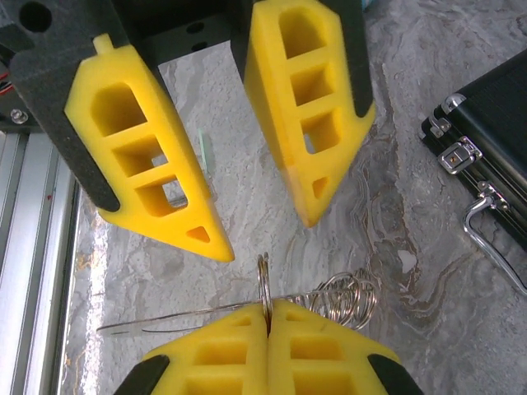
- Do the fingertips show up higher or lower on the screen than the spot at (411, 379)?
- higher
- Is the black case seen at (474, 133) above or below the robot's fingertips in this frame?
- above
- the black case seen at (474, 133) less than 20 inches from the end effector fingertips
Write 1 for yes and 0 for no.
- 1
